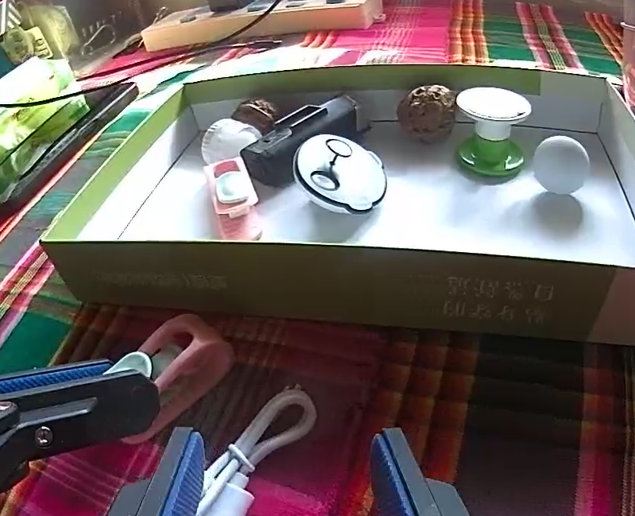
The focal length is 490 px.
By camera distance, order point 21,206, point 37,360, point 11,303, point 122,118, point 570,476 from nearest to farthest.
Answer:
1. point 570,476
2. point 37,360
3. point 11,303
4. point 21,206
5. point 122,118

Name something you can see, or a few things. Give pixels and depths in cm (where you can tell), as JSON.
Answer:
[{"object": "green-and-white spool", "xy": [491, 135], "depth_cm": 20.5}, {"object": "white USB cable", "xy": [243, 469]}, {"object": "white ball", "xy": [561, 164], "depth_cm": 18.8}]

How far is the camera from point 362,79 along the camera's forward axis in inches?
9.71

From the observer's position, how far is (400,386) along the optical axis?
14.6 centimetres

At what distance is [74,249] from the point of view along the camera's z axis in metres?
0.170

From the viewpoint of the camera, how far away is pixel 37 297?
0.207 metres

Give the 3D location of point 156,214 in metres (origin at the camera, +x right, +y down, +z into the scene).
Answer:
(-0.080, -0.023, 0.234)

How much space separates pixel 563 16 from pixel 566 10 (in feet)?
0.100

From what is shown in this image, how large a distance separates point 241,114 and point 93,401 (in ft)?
0.596

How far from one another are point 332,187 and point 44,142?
11.41 inches

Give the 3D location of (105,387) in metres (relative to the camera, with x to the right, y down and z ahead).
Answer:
(-0.057, 0.034, 0.120)

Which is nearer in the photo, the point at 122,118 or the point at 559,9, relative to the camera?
the point at 122,118

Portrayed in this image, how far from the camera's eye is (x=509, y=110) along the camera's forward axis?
197 millimetres

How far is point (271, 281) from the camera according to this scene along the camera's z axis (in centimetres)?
15.7

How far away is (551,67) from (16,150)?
41.8 cm

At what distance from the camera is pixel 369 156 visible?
0.218 m

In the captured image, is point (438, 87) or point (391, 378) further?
point (438, 87)

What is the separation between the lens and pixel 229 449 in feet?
0.436
